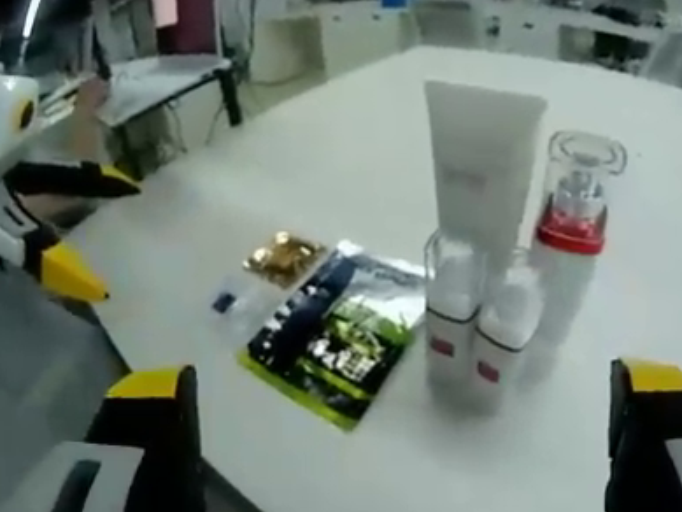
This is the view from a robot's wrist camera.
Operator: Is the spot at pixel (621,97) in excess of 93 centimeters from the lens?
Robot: No.
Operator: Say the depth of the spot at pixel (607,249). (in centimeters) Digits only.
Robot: 29.8
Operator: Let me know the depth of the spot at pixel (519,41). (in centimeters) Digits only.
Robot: 183.0
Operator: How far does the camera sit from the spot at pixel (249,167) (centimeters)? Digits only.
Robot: 55.0
